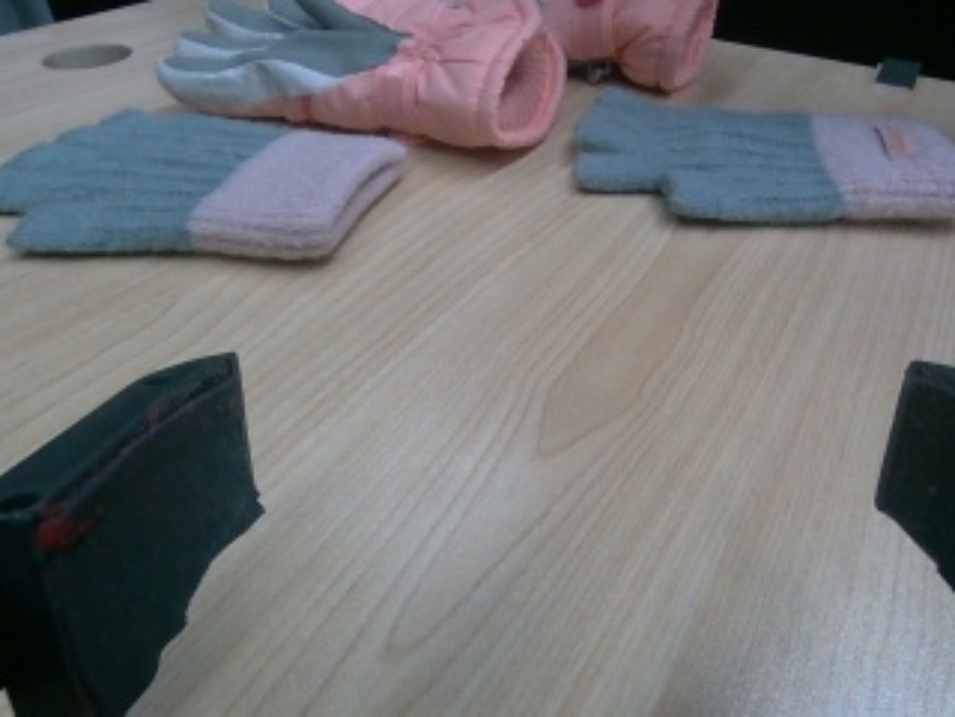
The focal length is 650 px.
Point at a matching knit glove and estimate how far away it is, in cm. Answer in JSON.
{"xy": [440, 70], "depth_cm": 26.2}
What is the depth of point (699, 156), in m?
0.271
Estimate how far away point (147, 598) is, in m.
0.068
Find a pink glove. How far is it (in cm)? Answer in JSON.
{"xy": [637, 34], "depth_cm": 31.9}
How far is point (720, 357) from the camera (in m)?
0.189
